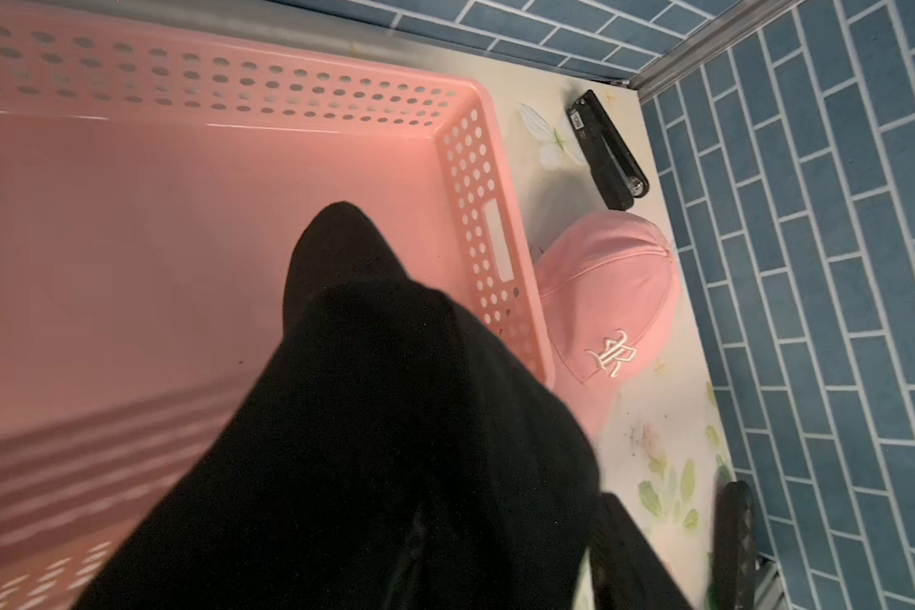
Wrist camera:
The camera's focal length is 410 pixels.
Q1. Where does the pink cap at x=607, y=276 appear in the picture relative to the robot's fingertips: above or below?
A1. Above.

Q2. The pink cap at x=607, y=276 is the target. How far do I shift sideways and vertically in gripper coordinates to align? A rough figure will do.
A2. Right: 9 centimetres, down: 10 centimetres.

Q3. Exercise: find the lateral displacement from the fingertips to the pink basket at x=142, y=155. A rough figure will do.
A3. Left: 25 centimetres.

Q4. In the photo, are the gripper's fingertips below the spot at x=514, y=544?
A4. No.

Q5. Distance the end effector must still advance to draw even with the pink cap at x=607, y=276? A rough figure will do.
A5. Approx. 28 centimetres.

